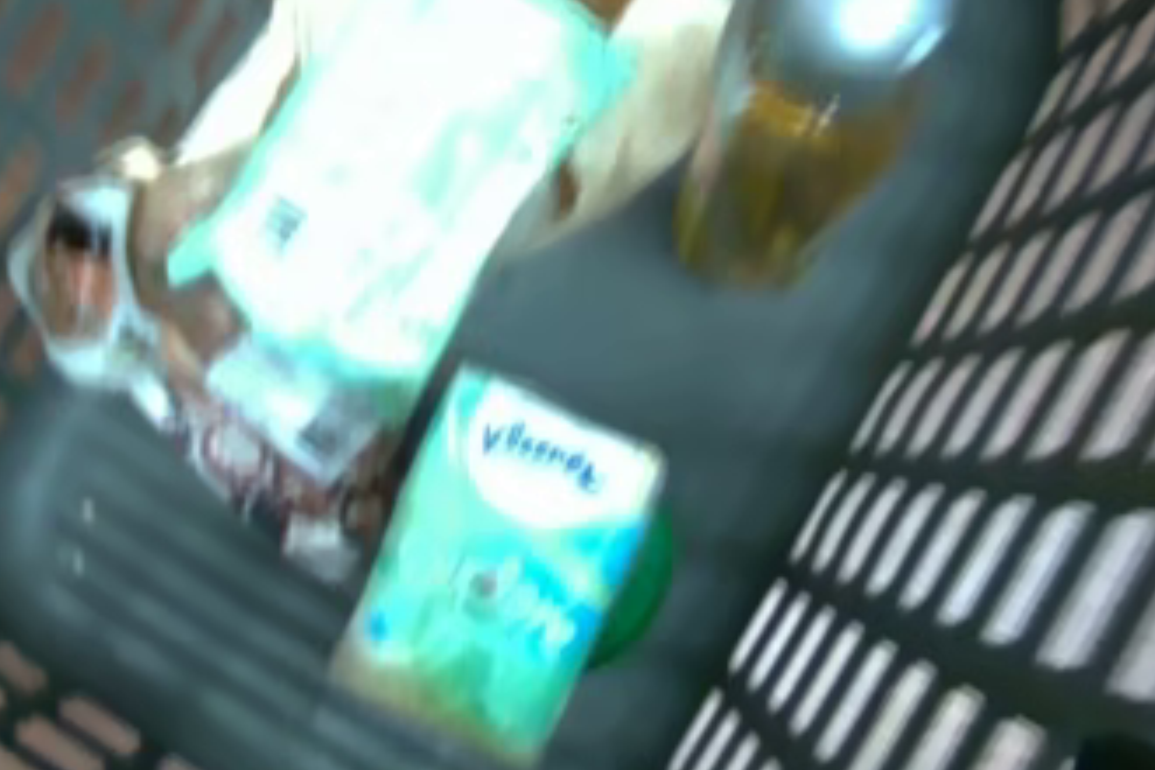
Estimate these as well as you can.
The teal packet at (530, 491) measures 2 inches across.
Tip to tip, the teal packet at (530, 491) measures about 3 inches.
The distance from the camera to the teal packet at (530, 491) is 9 inches.
